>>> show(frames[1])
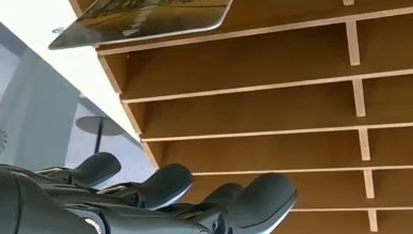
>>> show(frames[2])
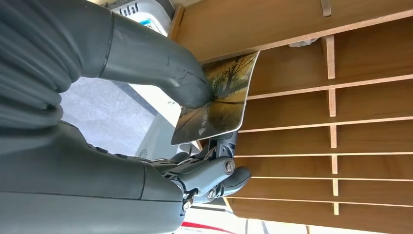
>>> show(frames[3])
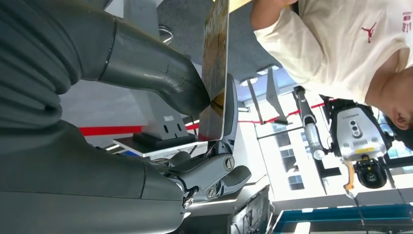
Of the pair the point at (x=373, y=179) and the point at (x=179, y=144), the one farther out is the point at (x=373, y=179).
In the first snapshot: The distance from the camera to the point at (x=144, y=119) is 24 centimetres.
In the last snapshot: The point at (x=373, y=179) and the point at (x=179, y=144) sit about 152 centimetres from each other.
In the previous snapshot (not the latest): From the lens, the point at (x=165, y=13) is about 18 centimetres away.
